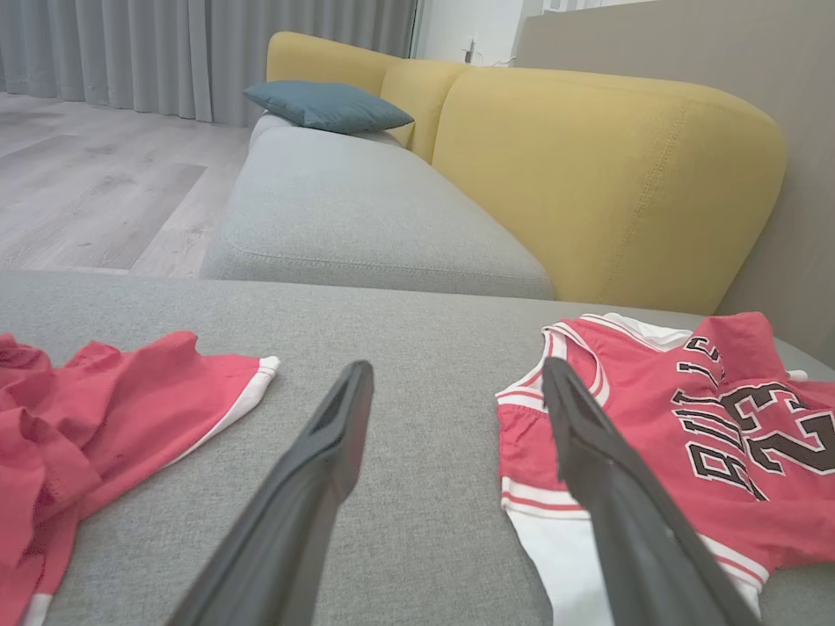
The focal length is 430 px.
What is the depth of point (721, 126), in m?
0.621
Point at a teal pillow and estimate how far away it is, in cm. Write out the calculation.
Location: (327, 105)
Opposite edges: (243, 91), (413, 121)
Size in the image = √((413 - 243)² + (121 - 91)²) = 173 px
True size ≈ 65.6 cm
Distance = focal length × true size / size in the image = 430 × 65.6 / 173 = 163.1 cm
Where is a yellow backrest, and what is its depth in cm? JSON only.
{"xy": [613, 177], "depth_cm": 69.0}
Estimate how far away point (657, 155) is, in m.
0.635
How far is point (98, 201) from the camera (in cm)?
142.2
